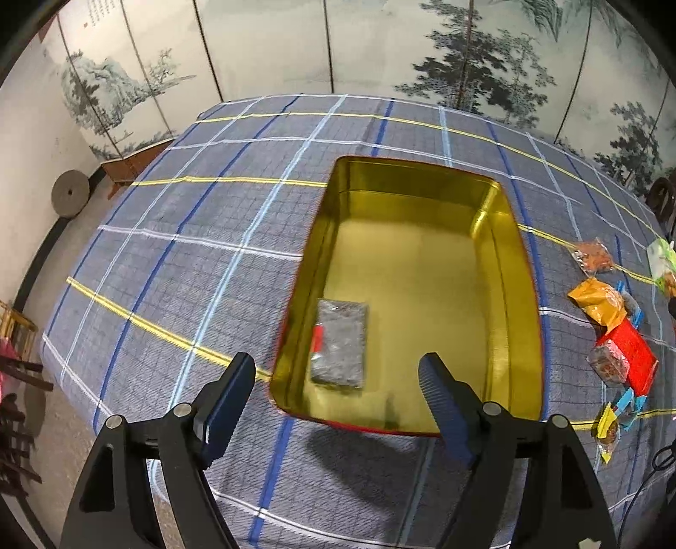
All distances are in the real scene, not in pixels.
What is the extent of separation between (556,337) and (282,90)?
1.17 m

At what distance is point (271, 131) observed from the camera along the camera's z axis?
0.40 metres

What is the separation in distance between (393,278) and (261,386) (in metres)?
0.14

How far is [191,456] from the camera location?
0.05m

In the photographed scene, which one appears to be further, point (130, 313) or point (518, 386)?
point (130, 313)

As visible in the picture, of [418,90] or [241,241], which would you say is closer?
[241,241]

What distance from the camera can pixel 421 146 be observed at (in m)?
0.34

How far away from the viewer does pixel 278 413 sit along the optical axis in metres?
0.17

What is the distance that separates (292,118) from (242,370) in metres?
0.47

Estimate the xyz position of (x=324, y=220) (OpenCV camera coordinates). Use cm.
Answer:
(-1.2, -4.7, 22.5)

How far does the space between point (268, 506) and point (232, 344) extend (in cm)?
13.6

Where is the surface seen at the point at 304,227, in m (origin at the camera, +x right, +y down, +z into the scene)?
(-0.034, -0.048, 0.263)

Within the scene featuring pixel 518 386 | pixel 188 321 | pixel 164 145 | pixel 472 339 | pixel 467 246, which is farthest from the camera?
pixel 164 145

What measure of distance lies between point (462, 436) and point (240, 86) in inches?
49.34

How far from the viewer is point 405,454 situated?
14.8 centimetres

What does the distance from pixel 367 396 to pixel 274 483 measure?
98mm

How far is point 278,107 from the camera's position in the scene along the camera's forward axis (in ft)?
1.51

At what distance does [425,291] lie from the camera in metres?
0.22

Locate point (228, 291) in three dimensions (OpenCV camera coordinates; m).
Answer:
(-0.102, 0.015, 0.228)

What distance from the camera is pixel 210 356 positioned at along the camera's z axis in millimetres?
196

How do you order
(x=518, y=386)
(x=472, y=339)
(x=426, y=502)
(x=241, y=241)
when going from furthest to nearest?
1. (x=241, y=241)
2. (x=472, y=339)
3. (x=518, y=386)
4. (x=426, y=502)

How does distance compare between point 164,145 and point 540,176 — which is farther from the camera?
point 164,145

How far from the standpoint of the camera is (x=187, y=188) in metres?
0.33
